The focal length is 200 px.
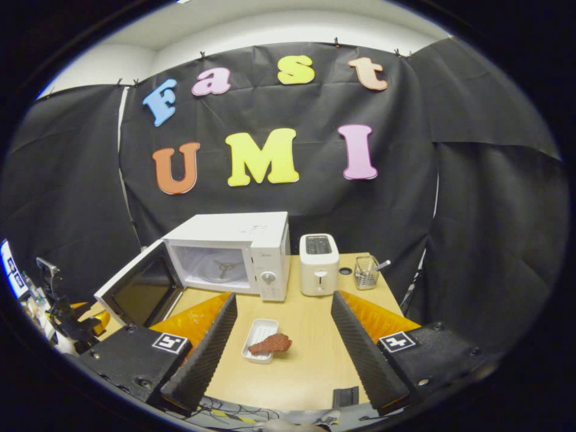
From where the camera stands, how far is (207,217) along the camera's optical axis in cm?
76.5

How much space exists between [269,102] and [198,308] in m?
1.03

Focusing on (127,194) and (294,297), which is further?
(127,194)

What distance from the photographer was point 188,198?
0.94 meters

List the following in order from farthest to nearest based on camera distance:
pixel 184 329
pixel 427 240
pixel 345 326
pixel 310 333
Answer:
pixel 427 240 → pixel 310 333 → pixel 345 326 → pixel 184 329

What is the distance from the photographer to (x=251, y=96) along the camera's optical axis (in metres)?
0.81

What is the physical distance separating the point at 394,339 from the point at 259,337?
0.48 meters

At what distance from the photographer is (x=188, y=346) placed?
5.9 cm

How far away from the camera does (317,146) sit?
0.87 m

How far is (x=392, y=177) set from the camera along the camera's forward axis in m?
0.85

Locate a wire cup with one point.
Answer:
(366, 273)

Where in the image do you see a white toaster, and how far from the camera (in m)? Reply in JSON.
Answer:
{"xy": [318, 264], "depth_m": 0.549}

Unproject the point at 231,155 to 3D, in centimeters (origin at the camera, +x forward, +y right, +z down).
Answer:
(90.0, -28.2, -35.1)

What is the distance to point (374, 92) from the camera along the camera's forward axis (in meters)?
0.74

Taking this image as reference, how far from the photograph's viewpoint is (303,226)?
963 mm

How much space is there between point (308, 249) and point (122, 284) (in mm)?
610

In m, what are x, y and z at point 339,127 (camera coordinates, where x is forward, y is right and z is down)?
(0.828, 0.261, -0.496)

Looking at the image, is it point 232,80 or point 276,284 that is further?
point 232,80

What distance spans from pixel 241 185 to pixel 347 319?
2.992 feet
